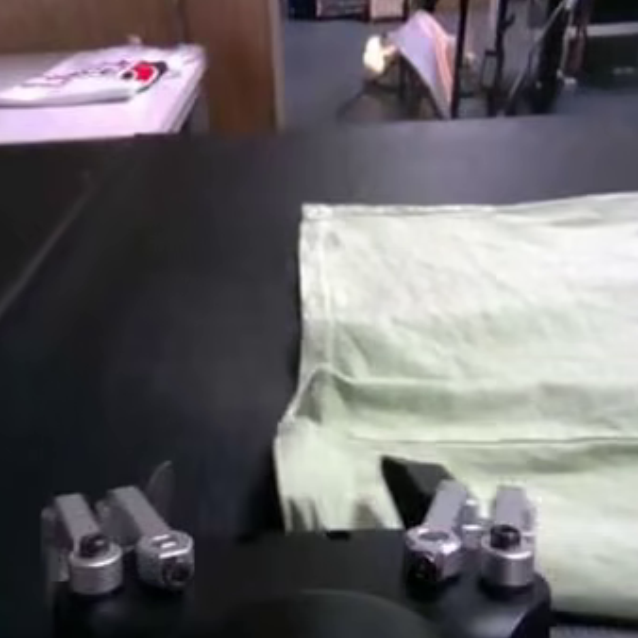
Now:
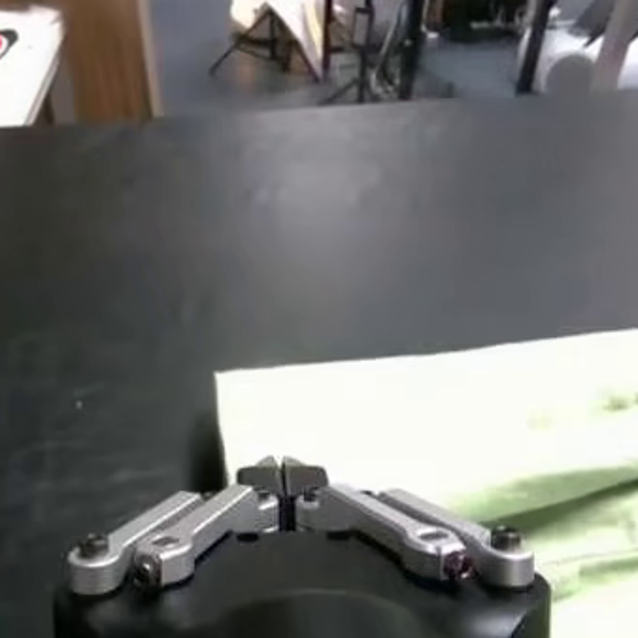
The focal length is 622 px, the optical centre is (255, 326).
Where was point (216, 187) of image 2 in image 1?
[325, 180]
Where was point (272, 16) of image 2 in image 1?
[402, 61]
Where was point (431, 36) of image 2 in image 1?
[568, 82]
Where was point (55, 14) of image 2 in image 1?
[199, 50]
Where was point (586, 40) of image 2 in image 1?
out of view
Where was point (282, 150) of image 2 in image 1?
[387, 153]
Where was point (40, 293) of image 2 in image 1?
[172, 249]
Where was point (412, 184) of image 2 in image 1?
[505, 181]
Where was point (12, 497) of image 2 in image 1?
[140, 376]
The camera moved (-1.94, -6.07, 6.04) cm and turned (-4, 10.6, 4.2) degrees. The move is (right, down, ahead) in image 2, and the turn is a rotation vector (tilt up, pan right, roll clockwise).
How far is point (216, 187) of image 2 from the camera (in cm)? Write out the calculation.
Match in image 1: (325, 180)
Lens distortion: small
Corrected for the turn = (325, 180) rotated by (4, -10.6, -4.2) degrees = (197, 133)
Shift in y = 133 - 187 = -54 px
Pixels from centre = 133 - 326 = -193 px
Depth = (focal length × move down - pixels from centre × move ahead) / shift = (622 × (-6.07) - (-193) × 6.04) / (-54) = (-3775.54 - (-1165.72)) / (-54) = -2609.82 / (-54) = 48.3 cm
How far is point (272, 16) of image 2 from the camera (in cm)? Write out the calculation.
Match in image 1: (402, 61)
Lens distortion: small
Corrected for the turn = (402, 61) rotated by (4, -10.6, -4.2) degrees = (266, 9)
Shift in y = 9 - 16 = -7 px, too small to triangulate
Depth by eye ≈ 315.4 cm
